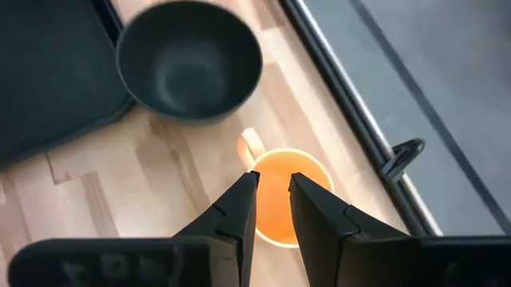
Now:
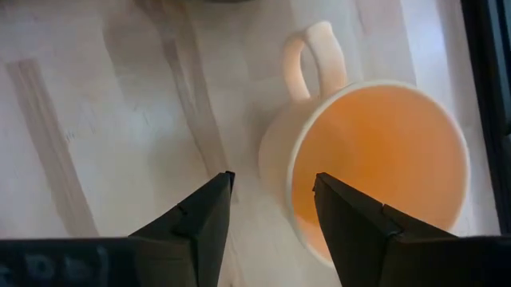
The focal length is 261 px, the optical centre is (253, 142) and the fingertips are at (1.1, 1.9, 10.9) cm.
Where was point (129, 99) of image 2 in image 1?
[152, 186]
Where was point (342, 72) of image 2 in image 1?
[263, 151]
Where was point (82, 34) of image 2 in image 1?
[123, 153]
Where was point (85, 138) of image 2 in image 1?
[124, 215]
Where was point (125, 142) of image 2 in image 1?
[150, 214]
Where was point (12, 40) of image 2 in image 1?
[84, 162]
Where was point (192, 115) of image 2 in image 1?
[191, 190]
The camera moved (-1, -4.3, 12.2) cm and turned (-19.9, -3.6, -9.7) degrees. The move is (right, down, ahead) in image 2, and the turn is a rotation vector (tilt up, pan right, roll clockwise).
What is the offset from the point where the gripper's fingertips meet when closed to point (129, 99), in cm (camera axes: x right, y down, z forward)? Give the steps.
Match in image 1: (152, 186)
Lens distortion: small
Without the rotation = (152, 186) rotated by (19.9, 3.6, 9.7) degrees = (171, 79)
Shift in x = 171 - 129 = 42 px
Pixels from centre = 171 - 253 = -82 px
Depth = (focal length × move right - pixels from centre × move ahead) / shift = (261 × (-1) - (-82) × 12.2) / 42 = (-261 - (-1000.4)) / 42 = 739.4 / 42 = 17.6 cm
Right of the camera = (x - centre x) × depth / focal length = (129 - 253) × 17.6 / 261 = -8.4 cm
Down from the camera = (y - centre y) × depth / focal length = (99 - 142) × 17.6 / 261 = -2.9 cm
From the fingertips = (right, down, depth) - fingertips = (-8.4, -2.9, 17.6) - (1.1, 1.9, 10.9) = (-9.5, -4.8, 6.7) cm
Between the fingers? no
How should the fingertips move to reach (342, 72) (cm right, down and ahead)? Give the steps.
Match in image 1: (263, 151)
Lens distortion: small
Without the rotation = (263, 151) rotated by (19.9, 3.6, 9.7) degrees = (287, 61)
Shift in x = 287 - 342 = -55 px
Pixels from centre = 287 - 253 = 34 px
Depth = (focal length × move right - pixels from centre × move ahead) / shift = (261 × (-1) - 34 × 12.2) / (-55) = (-261 - 414.8) / (-55) = -675.8 / (-55) = 12.3 cm
Right of the camera = (x - centre x) × depth / focal length = (342 - 253) × 12.3 / 261 = 4.2 cm
Down from the camera = (y - centre y) × depth / focal length = (72 - 142) × 12.3 / 261 = -3.3 cm
From the fingertips = (right, down, depth) - fingertips = (4.2, -3.3, 12.3) - (1.1, 1.9, 10.9) = (3.1, -5.2, 1.4) cm
Between the fingers? no
